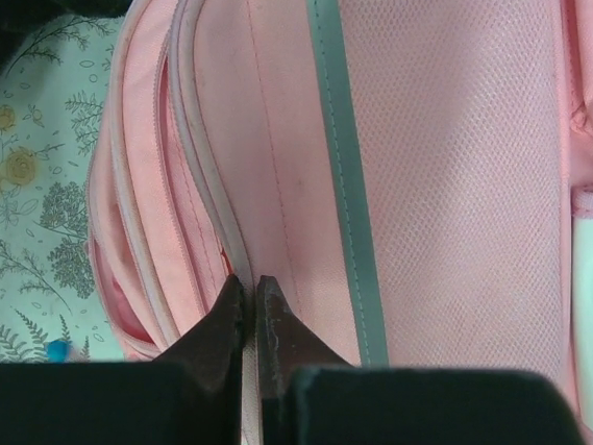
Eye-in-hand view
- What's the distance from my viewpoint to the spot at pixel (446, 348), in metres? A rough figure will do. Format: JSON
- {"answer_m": 0.19}
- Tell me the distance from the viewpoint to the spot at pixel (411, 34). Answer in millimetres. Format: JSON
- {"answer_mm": 159}
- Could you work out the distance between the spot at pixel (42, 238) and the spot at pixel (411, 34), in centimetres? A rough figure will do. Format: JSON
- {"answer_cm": 30}
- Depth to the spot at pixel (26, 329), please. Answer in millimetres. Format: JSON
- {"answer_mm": 348}
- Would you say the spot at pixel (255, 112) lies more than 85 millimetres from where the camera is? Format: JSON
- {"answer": true}
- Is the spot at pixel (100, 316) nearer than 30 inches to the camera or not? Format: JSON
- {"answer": true}
